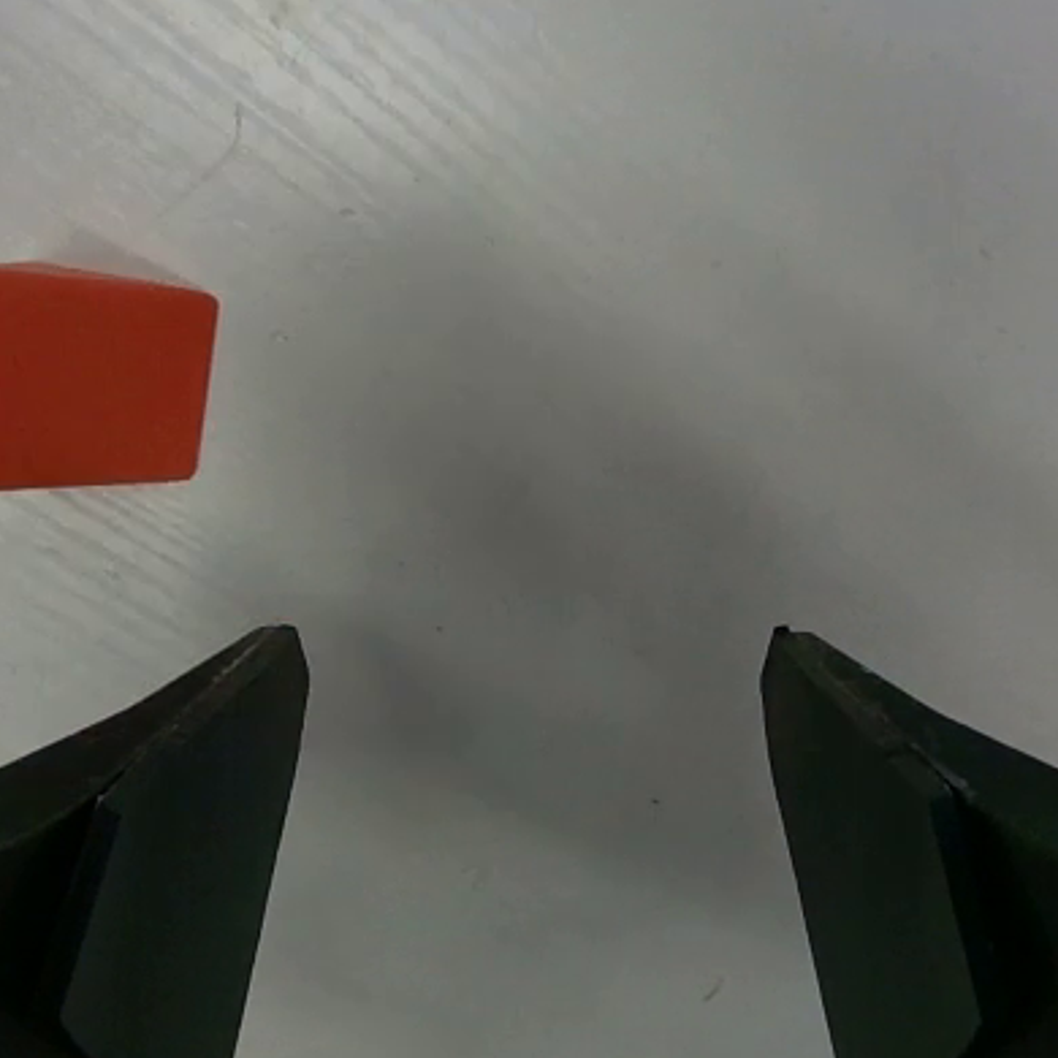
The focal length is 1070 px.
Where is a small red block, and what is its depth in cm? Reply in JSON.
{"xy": [77, 370], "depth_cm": 15.0}
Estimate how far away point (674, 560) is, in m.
0.18
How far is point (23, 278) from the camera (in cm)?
14.1
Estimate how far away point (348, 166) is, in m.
0.16
